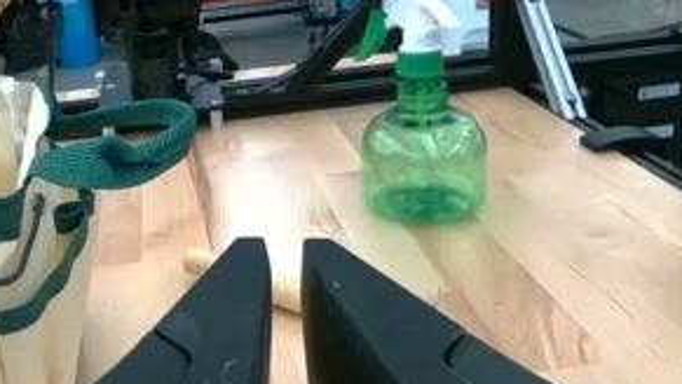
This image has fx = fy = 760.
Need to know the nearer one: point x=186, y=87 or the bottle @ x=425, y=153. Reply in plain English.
From the camera's viewpoint, the closer of point x=186, y=87 and the bottle @ x=425, y=153 is the bottle @ x=425, y=153.

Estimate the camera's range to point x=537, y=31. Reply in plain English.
Looking through the camera, point x=537, y=31 is about 75.6 cm away.

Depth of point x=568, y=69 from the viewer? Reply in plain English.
Point x=568, y=69 appears at a camera distance of 74.4 cm.

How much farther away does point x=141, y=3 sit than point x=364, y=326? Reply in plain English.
Measured from the camera, point x=141, y=3 sits behind point x=364, y=326 by 59.2 cm.

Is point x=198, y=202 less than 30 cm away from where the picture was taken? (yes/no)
no

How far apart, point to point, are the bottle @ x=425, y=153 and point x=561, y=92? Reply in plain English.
The actual distance between the bottle @ x=425, y=153 and point x=561, y=92 is close to 27.6 cm.

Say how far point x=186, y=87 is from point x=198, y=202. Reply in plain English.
Point x=186, y=87 and point x=198, y=202 are 21.5 cm apart.

